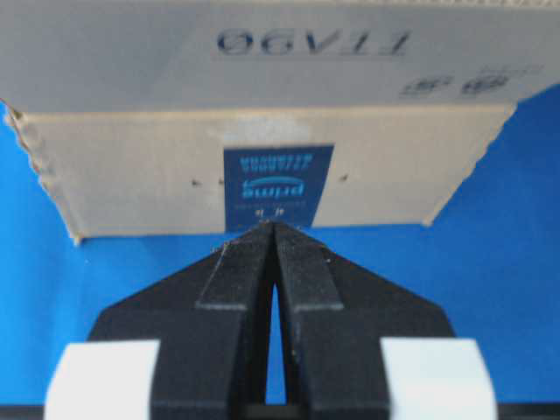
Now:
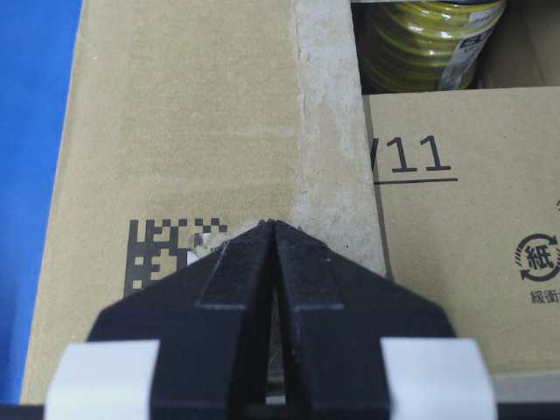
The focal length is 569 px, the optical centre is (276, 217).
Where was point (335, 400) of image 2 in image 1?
on the gripper
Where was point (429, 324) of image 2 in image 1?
on the gripper
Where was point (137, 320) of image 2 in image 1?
on the gripper
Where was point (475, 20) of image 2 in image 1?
out of view
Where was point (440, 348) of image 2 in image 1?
on the gripper
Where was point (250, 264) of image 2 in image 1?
on the gripper
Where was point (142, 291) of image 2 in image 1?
on the gripper
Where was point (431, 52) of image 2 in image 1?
out of view
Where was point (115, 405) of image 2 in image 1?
on the gripper
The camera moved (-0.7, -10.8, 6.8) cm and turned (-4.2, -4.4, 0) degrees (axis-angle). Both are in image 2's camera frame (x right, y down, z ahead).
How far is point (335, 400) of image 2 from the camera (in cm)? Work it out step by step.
Match in image 1: it moves with the camera, so can't triangulate
Depth ≈ 7.8 cm
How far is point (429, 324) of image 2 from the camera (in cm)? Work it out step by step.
Match in image 1: it moves with the camera, so can't triangulate
Depth ≈ 8.9 cm
